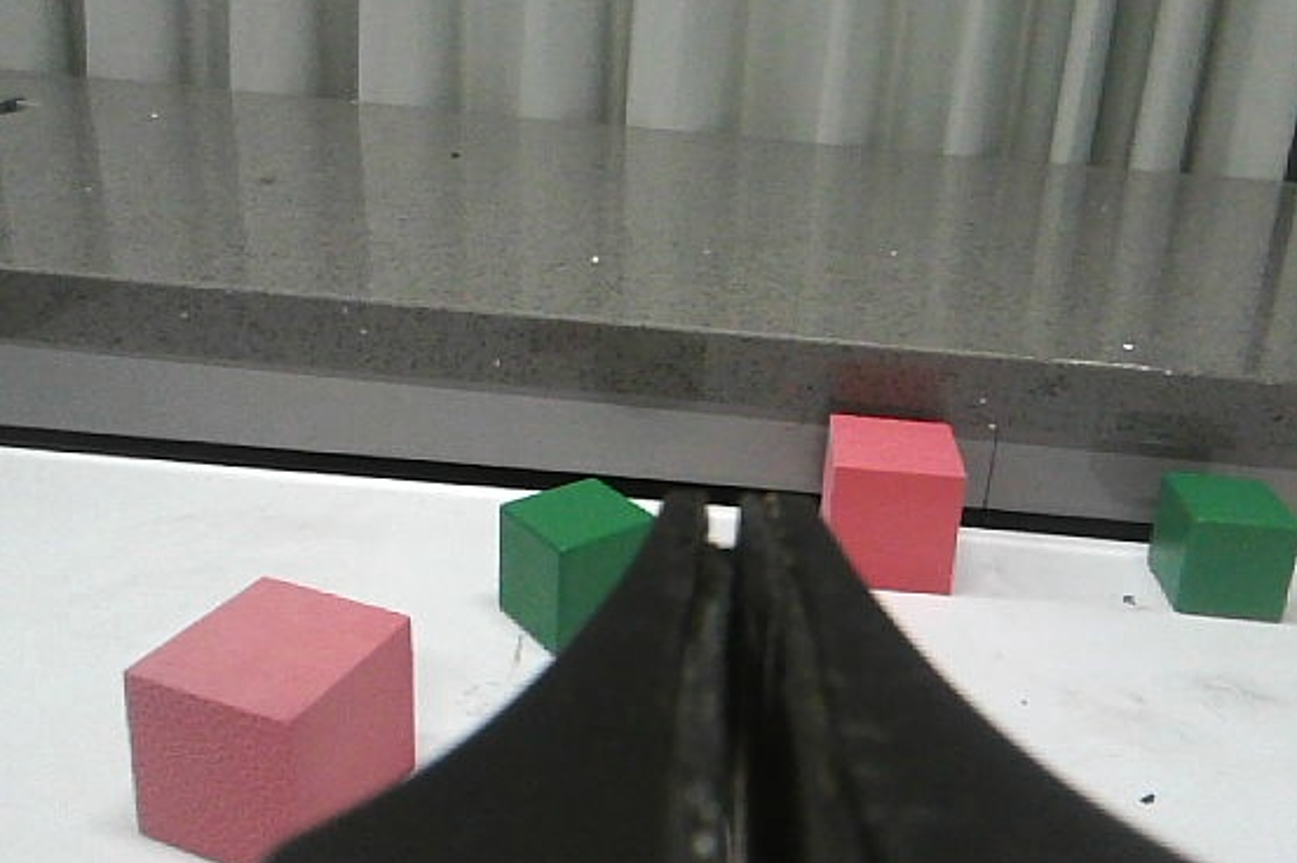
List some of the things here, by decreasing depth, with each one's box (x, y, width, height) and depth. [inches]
1. pink cube: [821, 415, 145, 178]; 20.0 in
2. green cube: [500, 478, 152, 174]; 17.4 in

